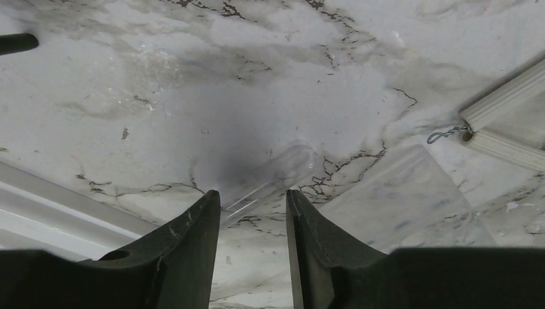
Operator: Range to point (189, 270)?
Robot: 3.5 inches
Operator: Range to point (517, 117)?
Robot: 5.6 inches
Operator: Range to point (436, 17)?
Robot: 4.5 inches
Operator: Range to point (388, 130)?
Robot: 5.6 inches
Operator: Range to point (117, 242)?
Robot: 6.1 inches
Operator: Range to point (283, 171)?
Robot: 6.0 inches
